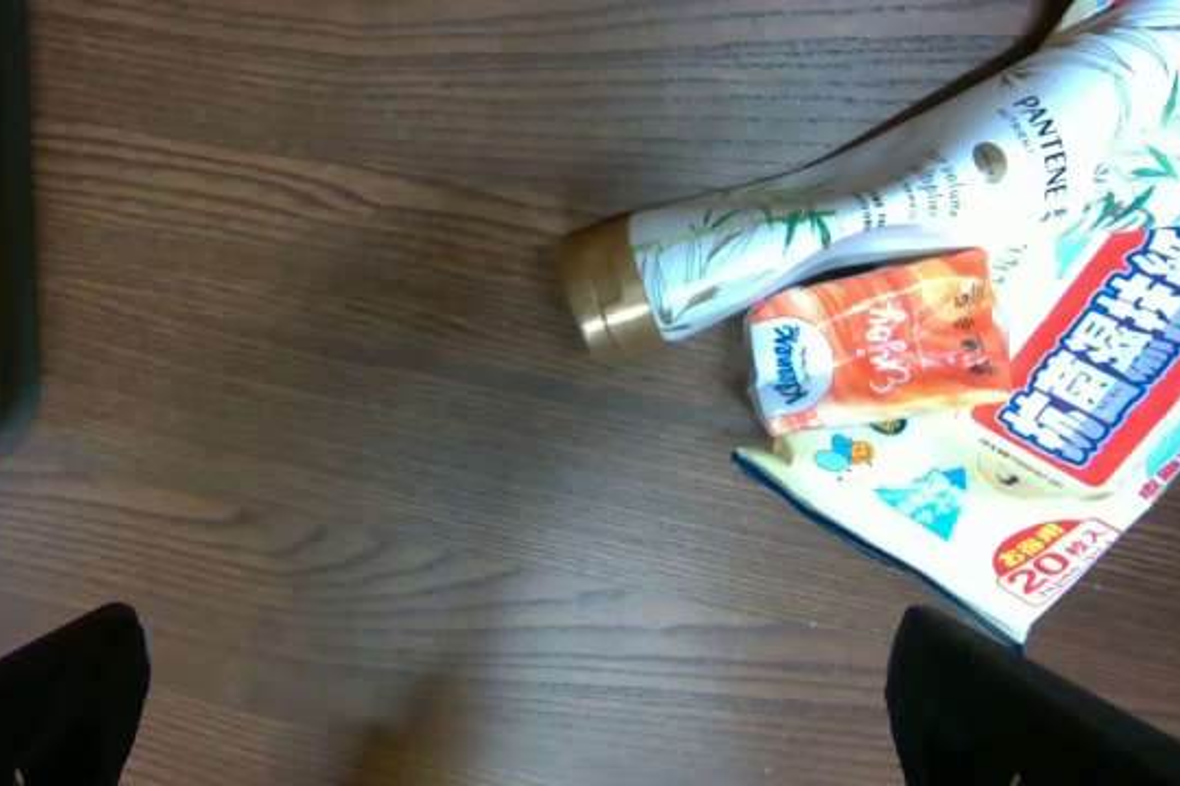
Using the white Pantene tube as the origin, is the packet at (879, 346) up or down along the image's vertical axis?
Down.
Is the packet too wide for a parallel gripper with a 7 centimeters stroke?
No.
answer left or right: which way must the packet move to be horizontally centred in the image?
Left.
